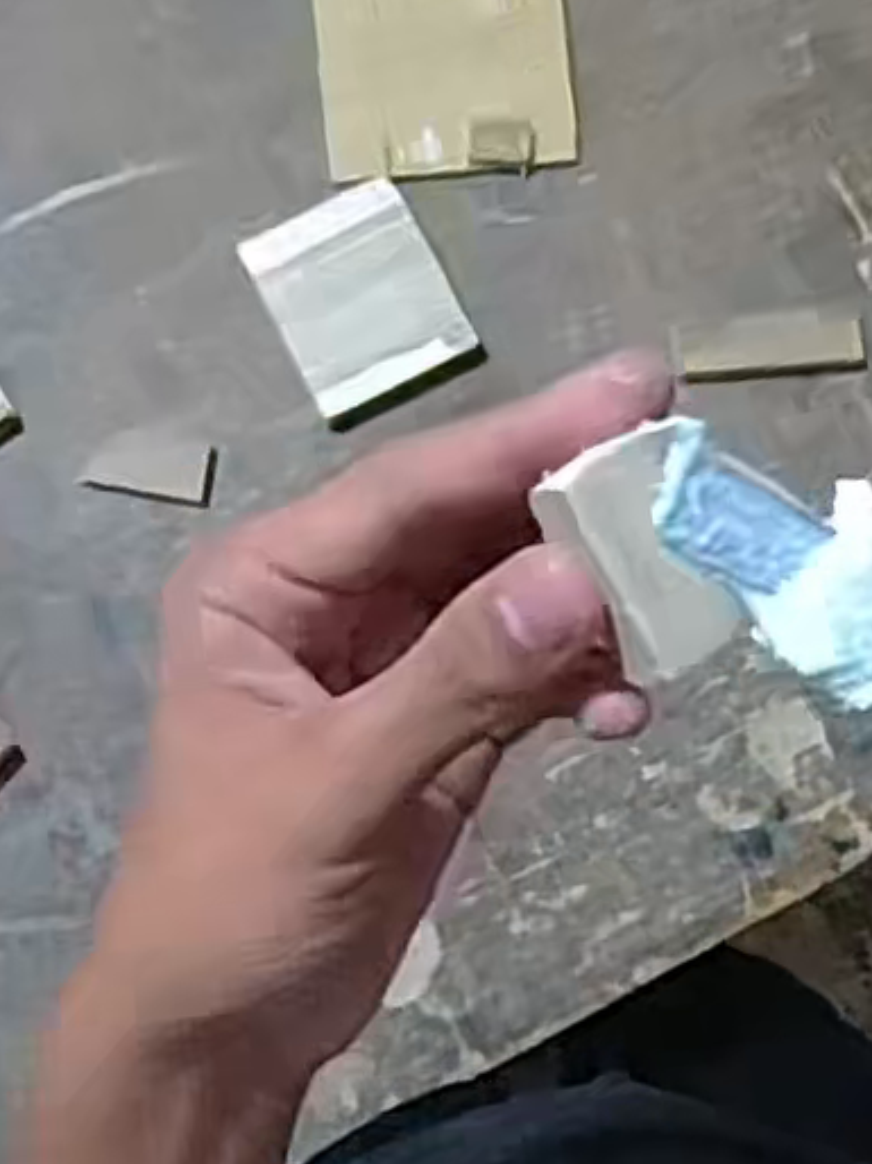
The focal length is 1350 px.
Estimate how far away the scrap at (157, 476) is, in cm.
67.3
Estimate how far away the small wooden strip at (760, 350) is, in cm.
66.1
